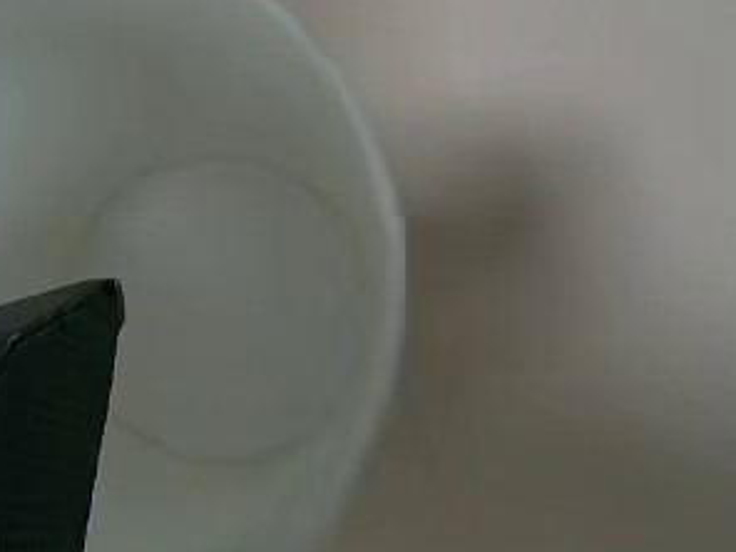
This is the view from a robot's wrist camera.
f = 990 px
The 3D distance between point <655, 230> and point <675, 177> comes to 10 mm.
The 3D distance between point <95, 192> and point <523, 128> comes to 75 mm.
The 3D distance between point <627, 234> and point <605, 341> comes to 19 mm.
